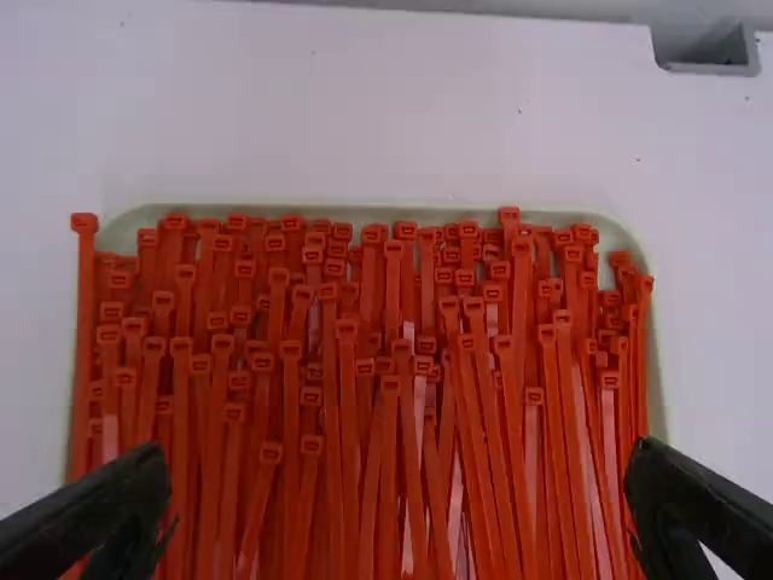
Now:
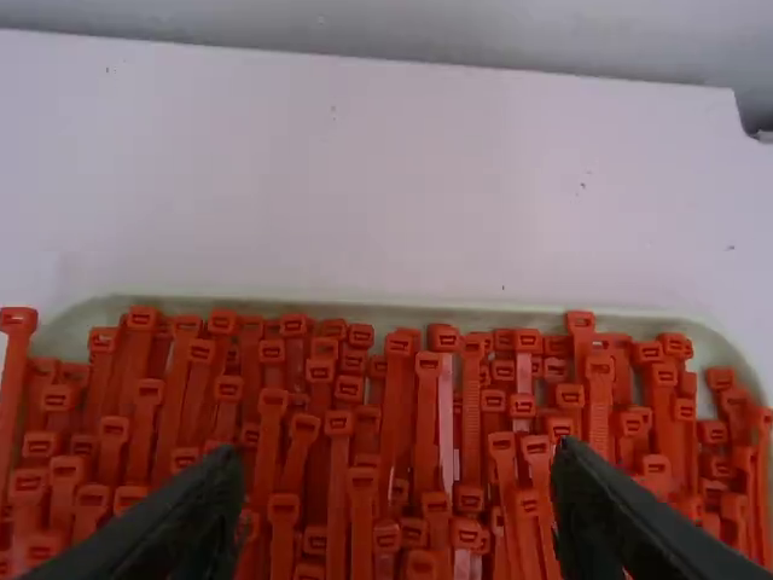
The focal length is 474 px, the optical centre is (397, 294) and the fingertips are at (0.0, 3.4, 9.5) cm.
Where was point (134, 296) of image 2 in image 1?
[168, 205]
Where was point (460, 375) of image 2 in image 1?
[418, 257]
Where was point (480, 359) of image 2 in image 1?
[433, 245]
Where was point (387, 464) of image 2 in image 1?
[365, 321]
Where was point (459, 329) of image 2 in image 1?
[417, 223]
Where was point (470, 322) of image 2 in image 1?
[426, 219]
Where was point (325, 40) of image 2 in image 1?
out of view
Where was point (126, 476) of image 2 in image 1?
[175, 332]
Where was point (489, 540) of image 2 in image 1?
[440, 371]
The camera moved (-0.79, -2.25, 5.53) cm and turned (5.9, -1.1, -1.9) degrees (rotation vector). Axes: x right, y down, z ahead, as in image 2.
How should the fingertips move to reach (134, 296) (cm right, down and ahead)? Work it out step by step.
Same point in image 1: (168, 205)
Lens distortion: small
With the camera's turn undone = (168, 205) rotated by (-5.9, 1.1, 1.9) degrees = (185, 248)
Parallax in x = 185 - 134 = 51 px
Pixels from centre = 185 - 397 = -212 px
Depth = (focal length · move right - pixels from centre · move ahead) / parallax = (474 · (-0.79) - (-212) · 5.53) / 51 = (-374.46 - (-1172.36)) / 51 = 797.9 / 51 = 15.6 cm
Right of the camera = (x - centre x) · depth / focal length = (134 - 397) · 15.6 / 474 = -8.7 cm
Down from the camera = (y - centre y) · depth / focal length = (296 - 294) · 15.6 / 474 = 0.1 cm
Offset = (right, down, depth) - fingertips = (-8.7, 0.1, 15.6) - (0.0, 3.4, 9.5) = (-8.7, -3.3, 6.1) cm
Between the fingers? no
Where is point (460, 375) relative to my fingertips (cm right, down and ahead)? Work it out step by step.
Same point in image 1: (418, 257)
Lens distortion: small
With the camera's turn undone = (418, 257) rotated by (-5.9, 1.1, 1.9) degrees = (427, 307)
Parallax in y = 307 - 375 = -68 px
Pixels from centre = 307 - 294 = 13 px
Depth = (focal length · move down - pixels from centre · move ahead) / parallax = (474 · (-2.25) - 13 · 5.53) / (-68) = (-1066.5 - 71.89) / (-68) = -1138.39 / (-68) = 16.7 cm
Right of the camera = (x - centre x) · depth / focal length = (460 - 397) · 16.7 / 474 = 2.2 cm
Down from the camera = (y - centre y) · depth / focal length = (375 - 294) · 16.7 / 474 = 2.9 cm
Offset = (right, down, depth) - fingertips = (2.2, 2.9, 16.7) - (0.0, 3.4, 9.5) = (2.2, -0.5, 7.2) cm
Between the fingers? no
